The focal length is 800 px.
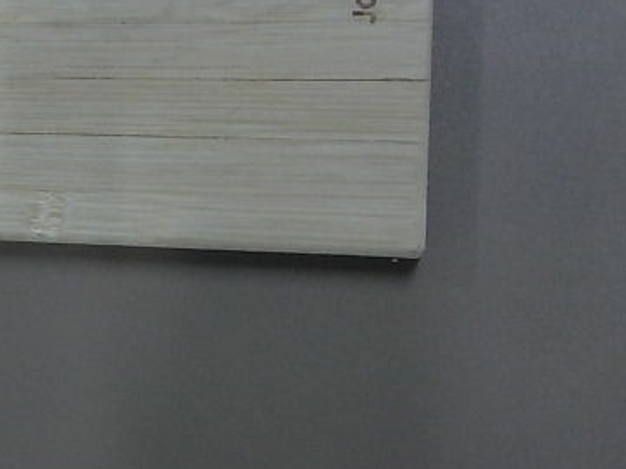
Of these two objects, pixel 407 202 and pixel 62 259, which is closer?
pixel 407 202

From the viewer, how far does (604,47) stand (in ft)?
0.984

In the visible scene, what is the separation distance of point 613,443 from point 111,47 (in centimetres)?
23.6

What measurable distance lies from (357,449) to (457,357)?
0.165ft

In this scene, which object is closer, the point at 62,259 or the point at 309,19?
the point at 309,19

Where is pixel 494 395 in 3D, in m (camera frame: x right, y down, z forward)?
(0.065, 0.058, 0.298)

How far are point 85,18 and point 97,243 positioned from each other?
0.090m

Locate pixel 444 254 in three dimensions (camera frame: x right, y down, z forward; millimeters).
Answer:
(49, 7, 303)

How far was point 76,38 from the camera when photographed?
12.08 inches

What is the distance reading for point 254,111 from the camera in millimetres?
297

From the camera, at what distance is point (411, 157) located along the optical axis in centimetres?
29.0

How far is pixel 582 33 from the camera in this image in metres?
0.301

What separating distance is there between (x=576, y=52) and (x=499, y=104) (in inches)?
1.32

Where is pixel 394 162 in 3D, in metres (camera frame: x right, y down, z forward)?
(0.029, -0.026, 0.290)

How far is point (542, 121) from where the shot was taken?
301 mm

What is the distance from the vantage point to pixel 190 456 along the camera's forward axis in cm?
31.0

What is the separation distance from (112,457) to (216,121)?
0.138m

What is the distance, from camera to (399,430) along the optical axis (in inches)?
11.87

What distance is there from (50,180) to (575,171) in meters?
0.198

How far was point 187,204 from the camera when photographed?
29.9cm
